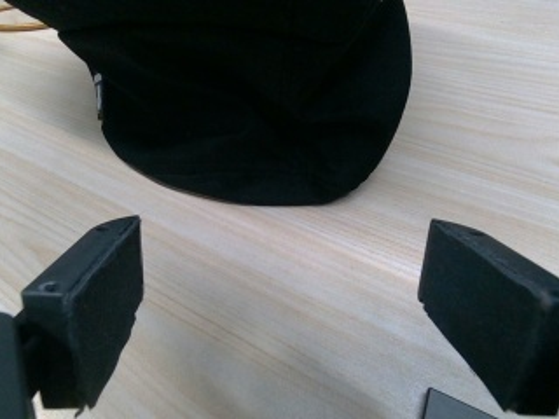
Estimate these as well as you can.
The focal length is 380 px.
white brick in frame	NO
